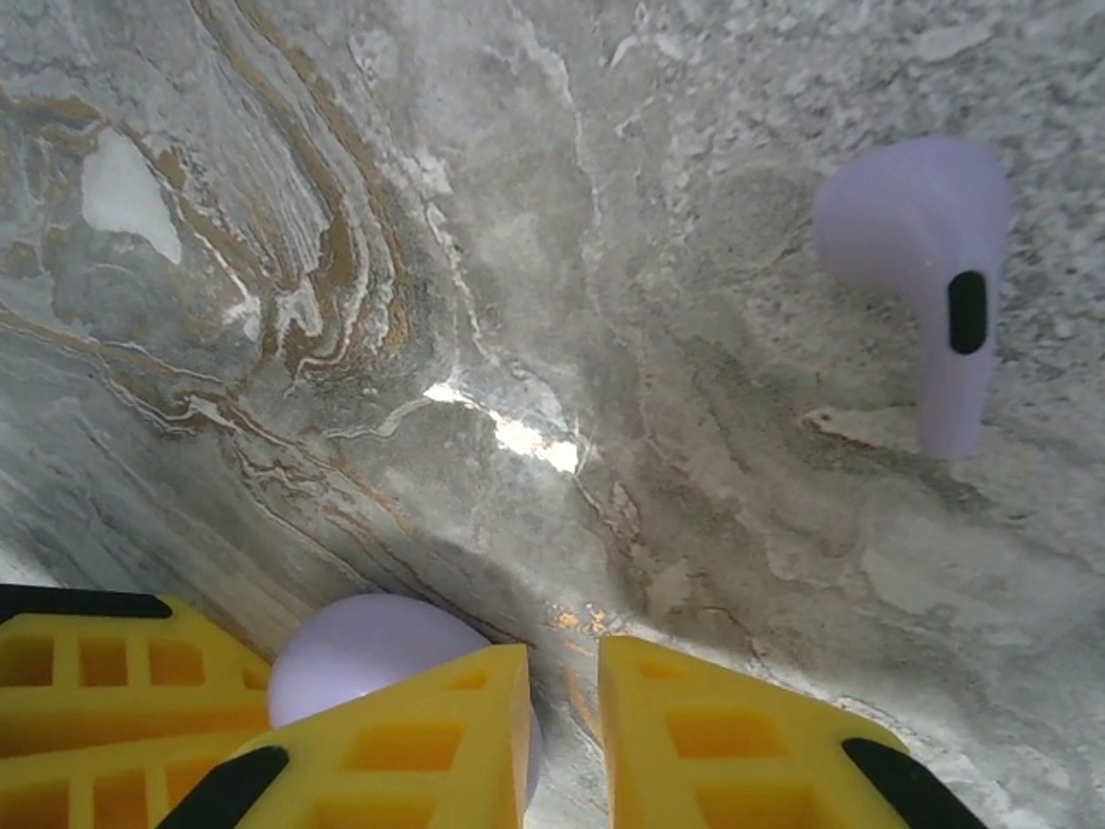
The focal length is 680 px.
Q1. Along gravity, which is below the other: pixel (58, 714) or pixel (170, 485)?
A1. Pixel (170, 485).

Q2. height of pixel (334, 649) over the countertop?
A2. 18 mm.

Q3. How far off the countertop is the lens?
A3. 79 mm.

